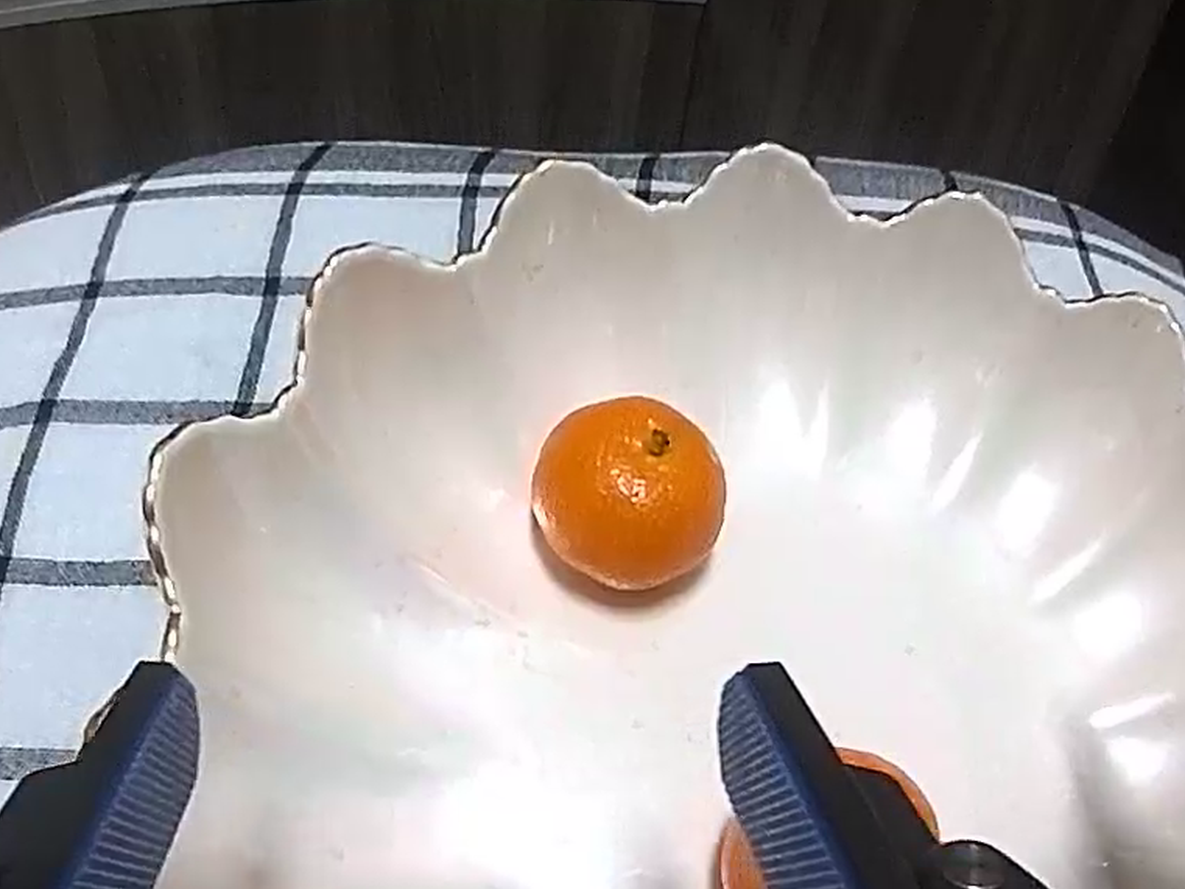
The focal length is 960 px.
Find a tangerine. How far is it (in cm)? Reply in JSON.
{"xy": [628, 486], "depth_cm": 21.0}
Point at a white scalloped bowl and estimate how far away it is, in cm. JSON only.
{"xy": [438, 866], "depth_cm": 18.4}
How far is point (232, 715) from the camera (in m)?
0.17
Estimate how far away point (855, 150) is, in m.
0.74
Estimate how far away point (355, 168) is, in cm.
34.4
